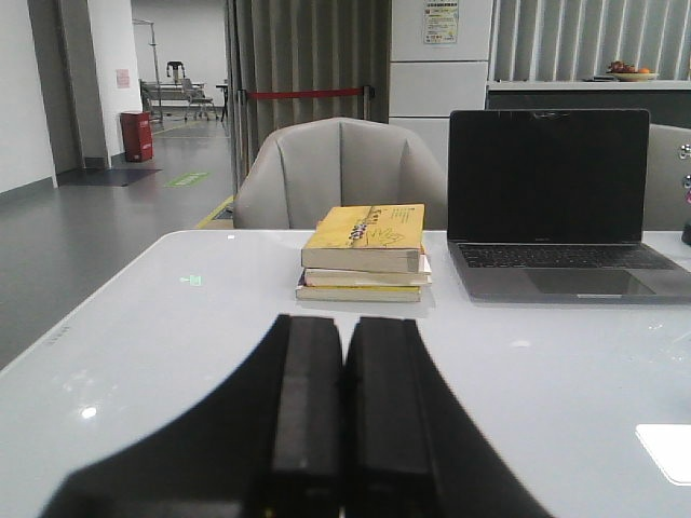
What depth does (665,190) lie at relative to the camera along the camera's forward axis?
1.045 m

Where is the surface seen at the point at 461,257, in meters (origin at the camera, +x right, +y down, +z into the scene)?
(0.164, 0.032, 0.754)

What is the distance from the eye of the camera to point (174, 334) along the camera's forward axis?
565 millimetres

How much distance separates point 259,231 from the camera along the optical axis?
0.909 metres

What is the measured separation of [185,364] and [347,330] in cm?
16.7

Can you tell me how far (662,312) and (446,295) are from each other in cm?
24.1

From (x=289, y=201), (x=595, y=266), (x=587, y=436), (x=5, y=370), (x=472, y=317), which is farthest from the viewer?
(x=289, y=201)

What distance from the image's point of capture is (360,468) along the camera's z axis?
0.071 m

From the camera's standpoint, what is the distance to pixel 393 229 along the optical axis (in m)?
0.692

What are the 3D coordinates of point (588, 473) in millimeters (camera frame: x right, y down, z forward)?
(168, 165, 370)

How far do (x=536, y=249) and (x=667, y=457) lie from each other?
0.424 m

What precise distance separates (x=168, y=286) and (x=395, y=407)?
0.652m

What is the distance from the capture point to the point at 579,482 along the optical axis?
1.186ft

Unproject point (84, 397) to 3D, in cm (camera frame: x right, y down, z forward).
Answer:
(-22.4, 13.9, 45.8)

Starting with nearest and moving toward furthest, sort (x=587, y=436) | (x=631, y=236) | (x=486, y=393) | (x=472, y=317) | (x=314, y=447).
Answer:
(x=314, y=447) < (x=587, y=436) < (x=486, y=393) < (x=472, y=317) < (x=631, y=236)

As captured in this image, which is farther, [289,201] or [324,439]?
[289,201]

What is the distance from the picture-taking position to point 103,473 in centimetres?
6.3

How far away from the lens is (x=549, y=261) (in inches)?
29.04

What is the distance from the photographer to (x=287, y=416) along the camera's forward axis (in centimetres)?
8.2

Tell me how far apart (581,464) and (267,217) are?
811 millimetres

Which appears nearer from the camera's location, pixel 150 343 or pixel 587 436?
pixel 587 436

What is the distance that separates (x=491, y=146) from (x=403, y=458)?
30.39 inches

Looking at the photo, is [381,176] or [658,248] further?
[381,176]
